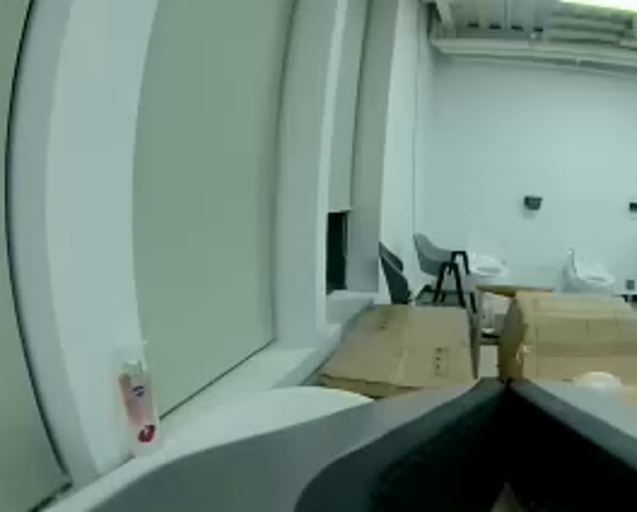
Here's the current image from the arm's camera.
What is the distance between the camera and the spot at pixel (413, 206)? 3.18 meters.
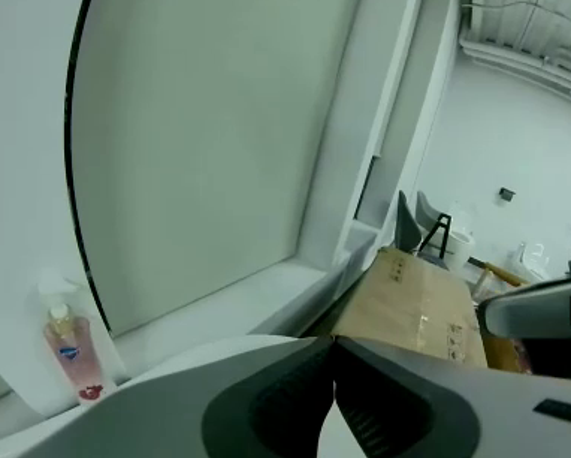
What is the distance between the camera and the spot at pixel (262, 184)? 0.75 meters.
